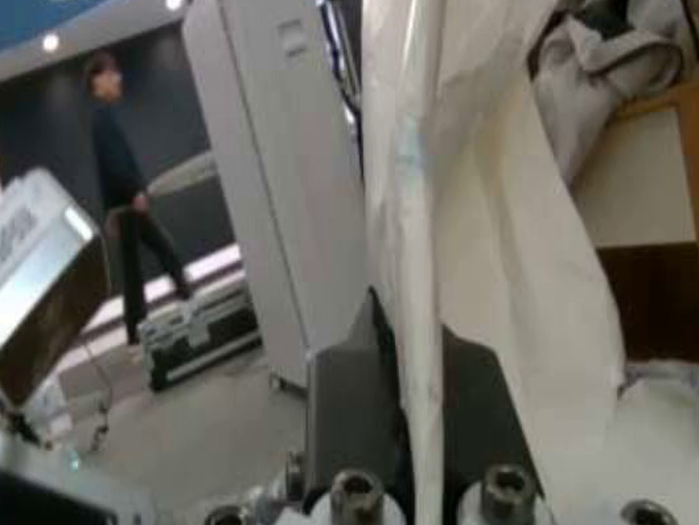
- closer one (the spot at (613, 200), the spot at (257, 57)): The spot at (613, 200).
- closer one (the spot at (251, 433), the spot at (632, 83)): The spot at (632, 83).
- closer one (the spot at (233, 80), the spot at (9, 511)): The spot at (9, 511).
